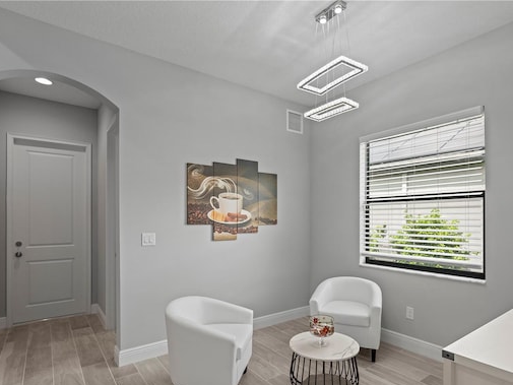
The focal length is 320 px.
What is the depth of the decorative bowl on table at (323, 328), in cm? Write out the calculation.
Endpoints: (321, 315), (321, 345)
True size ≈ 23.1 cm
Size in pixels = 345 - 315 = 30 px
Distance from the camera = focal length × true size / size in pixels = 320 × 23.1 / 30 = 246.4 cm
